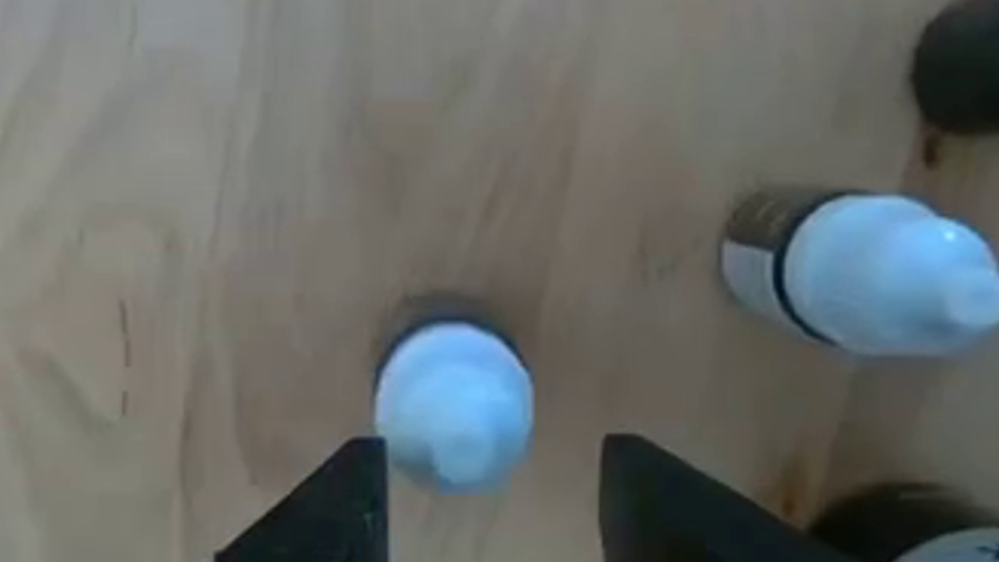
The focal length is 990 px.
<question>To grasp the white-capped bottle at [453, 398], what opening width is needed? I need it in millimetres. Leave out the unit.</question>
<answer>19</answer>
